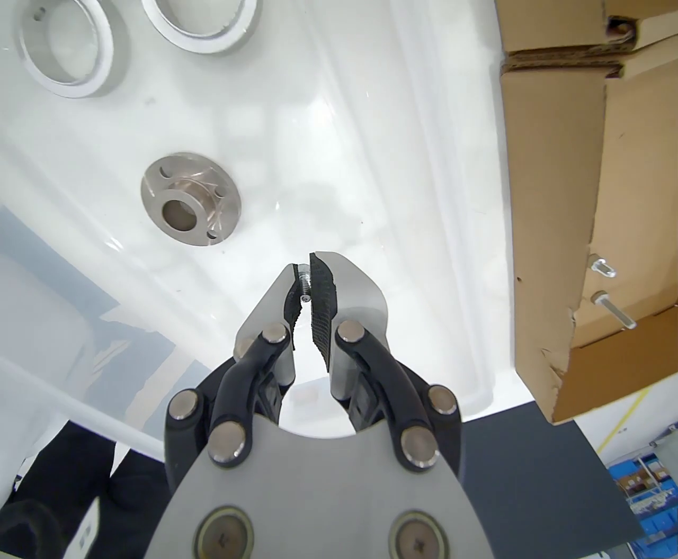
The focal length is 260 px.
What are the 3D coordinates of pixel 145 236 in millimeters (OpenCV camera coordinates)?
(-121, -22, 171)

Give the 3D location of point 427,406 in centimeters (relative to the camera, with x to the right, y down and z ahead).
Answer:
(2.8, 3.8, 6.8)

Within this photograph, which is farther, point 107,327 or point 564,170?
point 107,327

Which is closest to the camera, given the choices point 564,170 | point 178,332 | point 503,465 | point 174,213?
point 564,170

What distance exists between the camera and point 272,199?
6.29 inches

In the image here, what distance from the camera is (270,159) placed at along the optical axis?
0.477 ft

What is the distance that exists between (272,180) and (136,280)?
132 millimetres

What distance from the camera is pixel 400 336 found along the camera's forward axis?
24.6 cm

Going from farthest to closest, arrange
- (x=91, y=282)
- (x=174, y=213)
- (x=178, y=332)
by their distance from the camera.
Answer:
(x=178, y=332), (x=91, y=282), (x=174, y=213)

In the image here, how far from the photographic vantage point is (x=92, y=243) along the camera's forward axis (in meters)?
0.171

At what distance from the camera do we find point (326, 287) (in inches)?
4.34

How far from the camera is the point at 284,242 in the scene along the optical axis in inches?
7.04

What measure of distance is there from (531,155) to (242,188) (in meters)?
0.162

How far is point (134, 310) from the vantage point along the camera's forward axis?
0.682ft

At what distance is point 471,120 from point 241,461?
18.1cm

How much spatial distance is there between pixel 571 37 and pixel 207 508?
6.67 inches

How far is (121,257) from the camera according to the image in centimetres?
17.9

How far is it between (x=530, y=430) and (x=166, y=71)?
1119mm

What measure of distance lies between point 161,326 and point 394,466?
0.751ft

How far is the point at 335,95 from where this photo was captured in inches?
5.05

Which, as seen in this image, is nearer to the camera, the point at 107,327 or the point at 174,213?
the point at 174,213

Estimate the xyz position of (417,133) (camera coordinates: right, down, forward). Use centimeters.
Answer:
(5.2, -7.7, 14.0)

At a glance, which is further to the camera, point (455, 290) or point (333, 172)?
point (455, 290)
